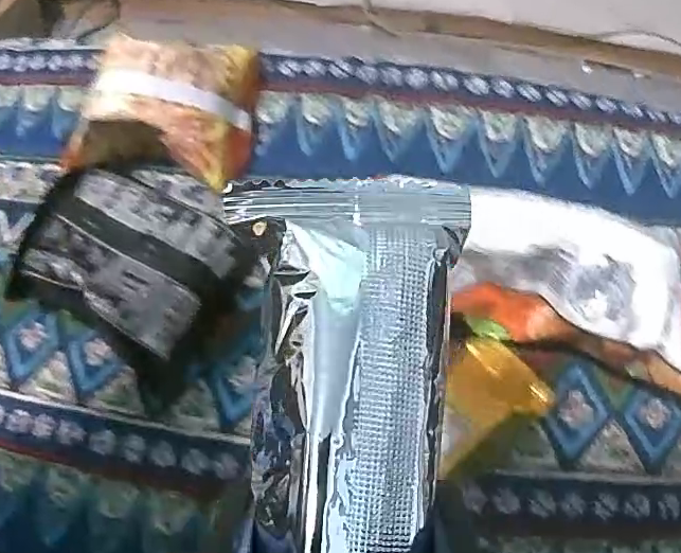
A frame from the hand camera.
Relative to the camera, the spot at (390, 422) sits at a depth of 10.5 cm.
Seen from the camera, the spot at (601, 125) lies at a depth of 31.7 cm.
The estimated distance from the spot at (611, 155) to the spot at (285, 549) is 28.2 cm.
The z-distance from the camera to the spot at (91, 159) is 30.2 cm.
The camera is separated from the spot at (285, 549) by 9.9 cm.
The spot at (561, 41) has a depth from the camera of 88.6 cm.
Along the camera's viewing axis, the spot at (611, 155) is 31.3 cm out.
